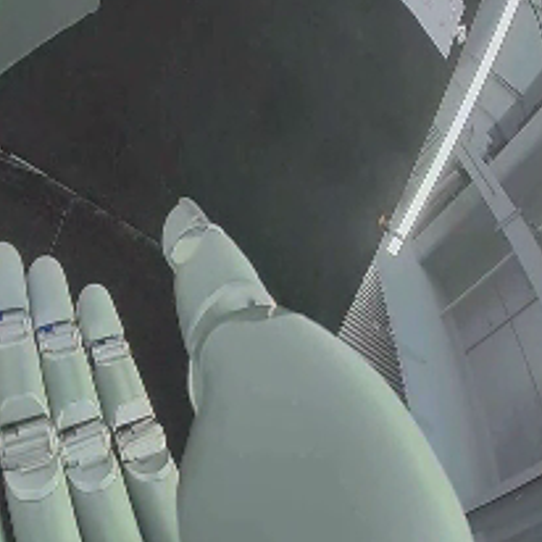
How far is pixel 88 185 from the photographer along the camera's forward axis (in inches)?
36.10

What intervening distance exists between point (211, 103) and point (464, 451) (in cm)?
222.0

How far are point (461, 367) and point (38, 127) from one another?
2.98 meters

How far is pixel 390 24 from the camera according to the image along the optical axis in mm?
1049

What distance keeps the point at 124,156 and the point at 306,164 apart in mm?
542

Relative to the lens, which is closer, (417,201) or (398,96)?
(398,96)

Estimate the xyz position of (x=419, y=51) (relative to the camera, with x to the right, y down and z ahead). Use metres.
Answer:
(0.509, -0.603, 1.106)

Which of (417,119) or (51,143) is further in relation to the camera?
(417,119)

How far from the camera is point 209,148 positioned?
3.287ft

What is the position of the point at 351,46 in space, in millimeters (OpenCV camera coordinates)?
(256, -558, 1037)

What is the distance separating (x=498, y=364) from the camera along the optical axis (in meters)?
2.46

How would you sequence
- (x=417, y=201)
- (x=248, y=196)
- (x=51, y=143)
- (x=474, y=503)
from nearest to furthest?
(x=51, y=143), (x=248, y=196), (x=474, y=503), (x=417, y=201)

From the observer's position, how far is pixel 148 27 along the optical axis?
0.84m

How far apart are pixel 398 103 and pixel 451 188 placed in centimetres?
213.5

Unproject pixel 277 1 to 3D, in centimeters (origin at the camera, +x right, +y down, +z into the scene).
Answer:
(3.6, -61.4, 92.9)

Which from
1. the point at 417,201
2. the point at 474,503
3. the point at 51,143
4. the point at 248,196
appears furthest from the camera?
the point at 417,201

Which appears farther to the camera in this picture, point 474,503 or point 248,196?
point 474,503

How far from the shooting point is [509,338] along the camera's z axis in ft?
8.04

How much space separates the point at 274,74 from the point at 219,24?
19.2 cm

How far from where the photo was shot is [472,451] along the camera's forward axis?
2.14 m

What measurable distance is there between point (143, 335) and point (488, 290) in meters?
2.76

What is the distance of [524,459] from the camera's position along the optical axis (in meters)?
2.04

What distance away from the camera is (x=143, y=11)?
825 mm
